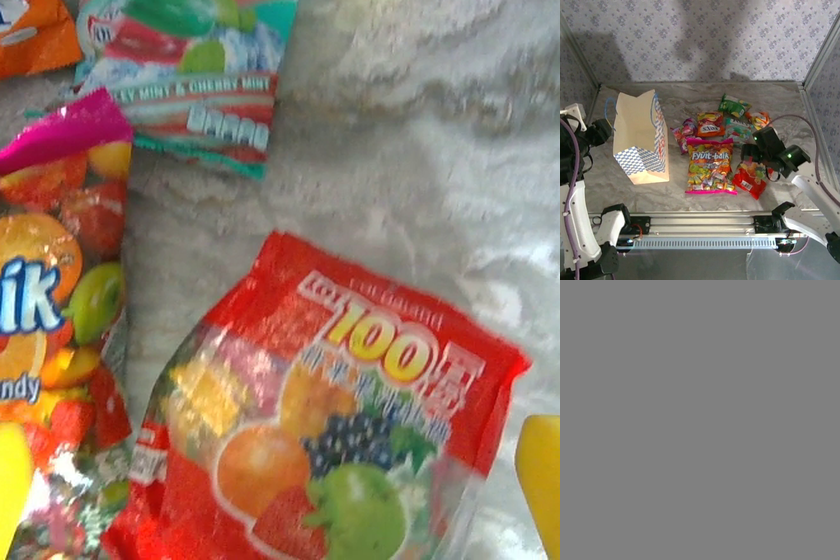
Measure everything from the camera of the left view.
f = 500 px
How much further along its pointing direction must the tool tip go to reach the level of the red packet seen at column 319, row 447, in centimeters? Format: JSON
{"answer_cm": 6.6}
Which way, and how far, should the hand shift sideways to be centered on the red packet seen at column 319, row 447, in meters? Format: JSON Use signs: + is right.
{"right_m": 0.018}
